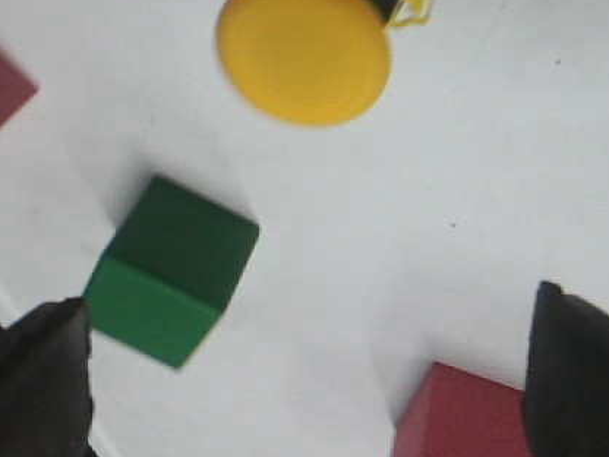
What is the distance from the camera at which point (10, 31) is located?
0.252m

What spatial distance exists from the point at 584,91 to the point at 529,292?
89 mm

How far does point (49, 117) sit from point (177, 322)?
0.308 feet

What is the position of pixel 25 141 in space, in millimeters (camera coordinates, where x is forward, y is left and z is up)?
(288, 112, 35)

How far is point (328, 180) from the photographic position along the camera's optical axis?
26.2 centimetres

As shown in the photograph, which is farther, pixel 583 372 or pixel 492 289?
pixel 492 289

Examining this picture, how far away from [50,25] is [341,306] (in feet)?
0.520

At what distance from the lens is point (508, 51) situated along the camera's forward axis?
21.0 cm

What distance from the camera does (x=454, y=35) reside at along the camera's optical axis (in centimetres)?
21.1

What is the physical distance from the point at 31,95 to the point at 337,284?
0.456 feet

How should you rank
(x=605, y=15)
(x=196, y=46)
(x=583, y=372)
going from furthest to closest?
(x=196, y=46) → (x=605, y=15) → (x=583, y=372)

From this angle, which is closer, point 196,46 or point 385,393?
point 196,46

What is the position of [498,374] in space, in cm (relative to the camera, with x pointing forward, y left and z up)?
(30.9, -8.2, -6.1)

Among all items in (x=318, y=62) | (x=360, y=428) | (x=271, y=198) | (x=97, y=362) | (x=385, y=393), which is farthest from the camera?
(x=97, y=362)

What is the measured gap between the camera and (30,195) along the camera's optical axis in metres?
0.310

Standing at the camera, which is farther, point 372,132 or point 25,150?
point 25,150

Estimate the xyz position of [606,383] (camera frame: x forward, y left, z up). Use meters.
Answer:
(0.090, -0.037, -0.019)

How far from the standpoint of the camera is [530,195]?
0.244m

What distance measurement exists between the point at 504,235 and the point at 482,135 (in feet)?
0.144

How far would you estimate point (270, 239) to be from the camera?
0.956 ft

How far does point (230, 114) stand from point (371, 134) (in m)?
0.051

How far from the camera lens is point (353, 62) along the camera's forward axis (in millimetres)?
142

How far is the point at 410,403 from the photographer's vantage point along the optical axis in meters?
0.336
